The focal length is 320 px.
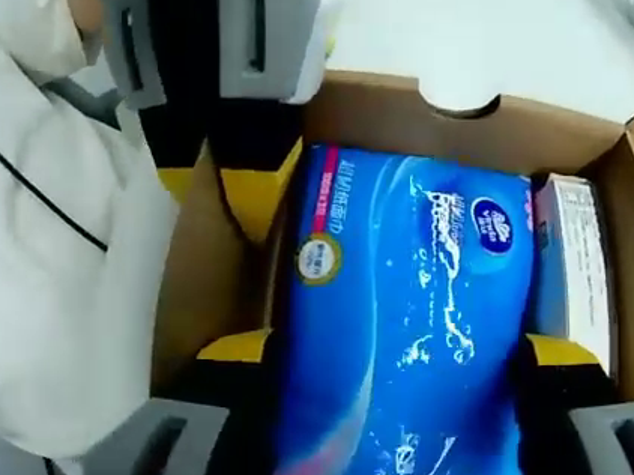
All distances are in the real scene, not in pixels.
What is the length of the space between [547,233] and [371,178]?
0.074 meters

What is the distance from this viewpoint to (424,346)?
0.302 feet

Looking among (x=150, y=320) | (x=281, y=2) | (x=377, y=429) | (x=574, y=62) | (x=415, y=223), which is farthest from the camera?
(x=574, y=62)

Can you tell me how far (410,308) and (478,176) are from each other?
5.9cm

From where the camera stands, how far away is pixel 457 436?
0.266 ft

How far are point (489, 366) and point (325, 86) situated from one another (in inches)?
4.25

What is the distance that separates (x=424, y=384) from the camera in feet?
0.289

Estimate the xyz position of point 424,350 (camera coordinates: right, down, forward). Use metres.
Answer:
(0.032, 0.037, 0.092)

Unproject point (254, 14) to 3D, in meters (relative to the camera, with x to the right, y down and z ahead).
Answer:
(-0.018, -0.052, 0.061)

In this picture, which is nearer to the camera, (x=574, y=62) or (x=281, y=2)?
(x=281, y=2)

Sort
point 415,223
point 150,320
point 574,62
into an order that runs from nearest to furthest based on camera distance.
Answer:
point 415,223, point 150,320, point 574,62

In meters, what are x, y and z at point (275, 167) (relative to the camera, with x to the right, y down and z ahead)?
(-0.013, -0.020, 0.092)

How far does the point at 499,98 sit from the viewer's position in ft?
0.285

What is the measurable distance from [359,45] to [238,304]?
0.682ft

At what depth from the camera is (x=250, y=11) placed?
61 mm

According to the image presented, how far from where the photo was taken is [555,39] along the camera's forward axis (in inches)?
8.29

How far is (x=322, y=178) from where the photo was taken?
4.58 inches

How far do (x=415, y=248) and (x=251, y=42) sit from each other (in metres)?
0.081

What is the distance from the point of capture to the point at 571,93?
0.615ft

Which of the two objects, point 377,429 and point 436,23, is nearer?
point 377,429

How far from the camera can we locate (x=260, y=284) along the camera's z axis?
155 millimetres

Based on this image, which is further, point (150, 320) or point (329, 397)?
point (150, 320)

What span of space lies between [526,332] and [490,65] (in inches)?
8.58
